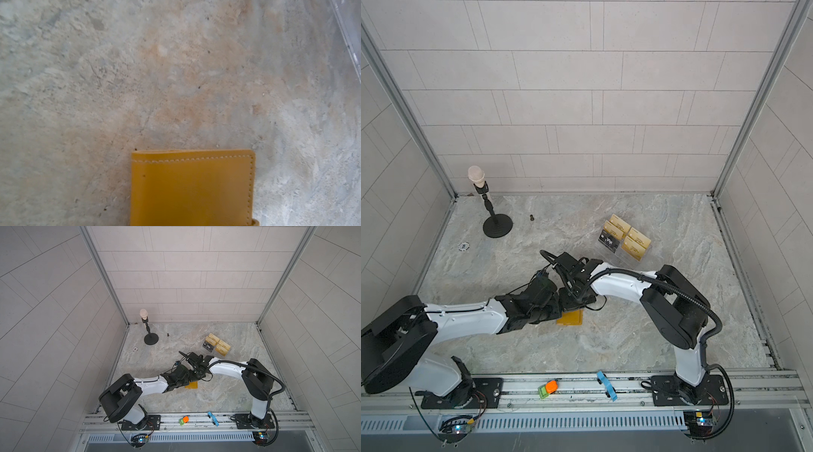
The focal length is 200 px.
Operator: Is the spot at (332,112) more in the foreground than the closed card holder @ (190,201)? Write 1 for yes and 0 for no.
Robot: 0
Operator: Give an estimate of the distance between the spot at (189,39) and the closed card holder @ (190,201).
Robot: ~7.8 cm
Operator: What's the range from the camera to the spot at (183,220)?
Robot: ~8.8 cm
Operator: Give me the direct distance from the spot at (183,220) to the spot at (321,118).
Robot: ~15.0 cm
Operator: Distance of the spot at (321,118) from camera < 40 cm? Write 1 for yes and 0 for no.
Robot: 1
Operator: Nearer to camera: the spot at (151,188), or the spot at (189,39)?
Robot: the spot at (151,188)
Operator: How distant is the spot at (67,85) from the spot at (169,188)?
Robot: ~6.0 cm
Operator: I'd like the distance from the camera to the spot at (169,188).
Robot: ~8.6 cm
